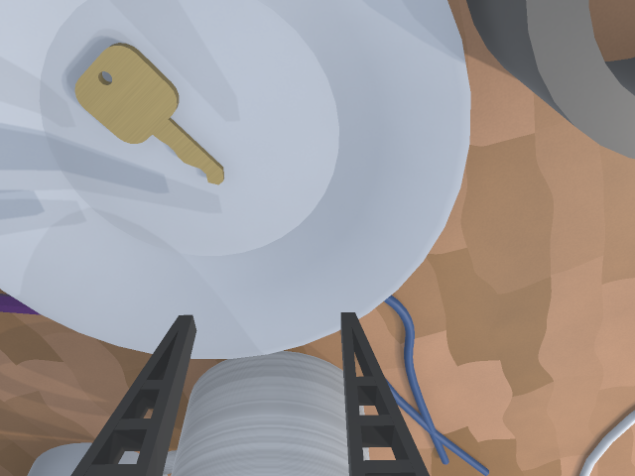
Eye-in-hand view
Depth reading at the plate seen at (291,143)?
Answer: 15.8 cm
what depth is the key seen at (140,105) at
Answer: 14.6 cm
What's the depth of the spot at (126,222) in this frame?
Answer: 17.4 cm
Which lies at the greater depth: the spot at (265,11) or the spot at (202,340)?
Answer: the spot at (202,340)
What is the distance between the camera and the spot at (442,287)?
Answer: 19.9 cm
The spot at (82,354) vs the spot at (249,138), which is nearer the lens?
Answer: the spot at (249,138)
